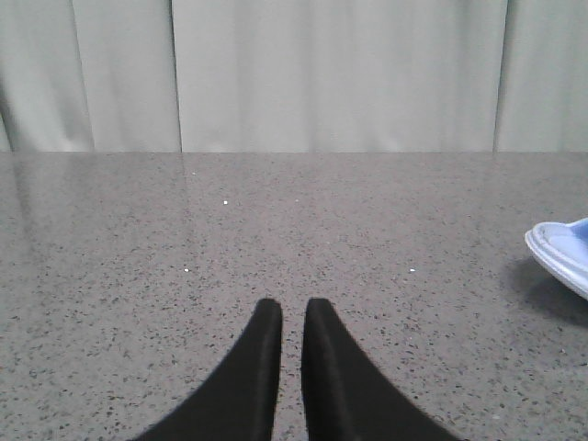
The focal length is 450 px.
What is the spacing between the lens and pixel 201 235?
0.387 meters

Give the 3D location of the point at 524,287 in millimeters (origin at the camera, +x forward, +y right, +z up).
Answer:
(312, 157, -58)

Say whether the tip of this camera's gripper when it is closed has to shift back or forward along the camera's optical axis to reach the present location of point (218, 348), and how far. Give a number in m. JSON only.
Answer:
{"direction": "forward", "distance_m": 0.137}

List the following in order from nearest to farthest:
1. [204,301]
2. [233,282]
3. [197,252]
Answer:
1. [204,301]
2. [233,282]
3. [197,252]

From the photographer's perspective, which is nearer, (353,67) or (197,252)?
(197,252)

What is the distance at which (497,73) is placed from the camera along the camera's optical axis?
59.7 centimetres

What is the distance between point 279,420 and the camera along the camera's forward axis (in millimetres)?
208

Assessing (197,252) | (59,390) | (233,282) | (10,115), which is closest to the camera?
(59,390)

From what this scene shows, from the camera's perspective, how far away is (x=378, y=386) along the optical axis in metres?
0.076

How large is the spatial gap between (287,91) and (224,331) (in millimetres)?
402

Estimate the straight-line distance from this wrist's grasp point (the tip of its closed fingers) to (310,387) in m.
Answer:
0.021

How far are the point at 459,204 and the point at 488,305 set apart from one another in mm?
177

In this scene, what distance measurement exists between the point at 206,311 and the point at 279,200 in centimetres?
19.5

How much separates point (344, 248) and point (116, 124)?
0.398m

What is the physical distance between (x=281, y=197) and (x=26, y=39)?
1.307 ft

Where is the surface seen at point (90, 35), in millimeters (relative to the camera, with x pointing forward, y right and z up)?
(560, -250, 204)

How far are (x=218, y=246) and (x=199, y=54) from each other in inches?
12.06

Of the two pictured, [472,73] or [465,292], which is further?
[472,73]

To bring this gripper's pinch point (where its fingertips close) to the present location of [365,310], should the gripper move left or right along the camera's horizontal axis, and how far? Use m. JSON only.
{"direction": "right", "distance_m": 0.045}

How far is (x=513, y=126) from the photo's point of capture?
0.621m

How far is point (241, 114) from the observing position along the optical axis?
60.4cm

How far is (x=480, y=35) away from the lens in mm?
580

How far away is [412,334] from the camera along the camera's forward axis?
26.4cm

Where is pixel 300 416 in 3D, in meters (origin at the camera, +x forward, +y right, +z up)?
(0.210, 0.003, -0.099)

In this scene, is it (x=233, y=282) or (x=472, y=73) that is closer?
(x=233, y=282)

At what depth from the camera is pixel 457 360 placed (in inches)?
9.61

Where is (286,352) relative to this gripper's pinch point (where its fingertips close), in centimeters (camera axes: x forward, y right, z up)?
(13.5, -0.4, -5.0)
